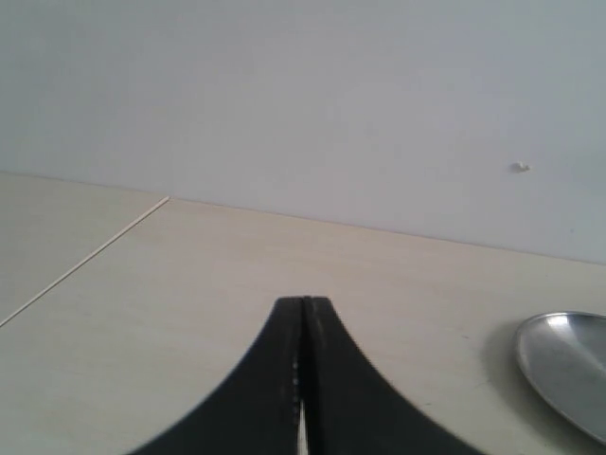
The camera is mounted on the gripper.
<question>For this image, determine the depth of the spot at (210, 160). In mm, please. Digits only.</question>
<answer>716</answer>
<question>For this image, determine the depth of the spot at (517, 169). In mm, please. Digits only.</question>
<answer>628</answer>
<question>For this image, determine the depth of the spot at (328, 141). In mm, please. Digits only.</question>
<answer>663</answer>
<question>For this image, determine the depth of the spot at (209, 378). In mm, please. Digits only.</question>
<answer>404</answer>
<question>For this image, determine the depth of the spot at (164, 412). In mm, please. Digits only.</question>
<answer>368</answer>
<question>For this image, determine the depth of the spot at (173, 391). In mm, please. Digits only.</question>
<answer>388</answer>
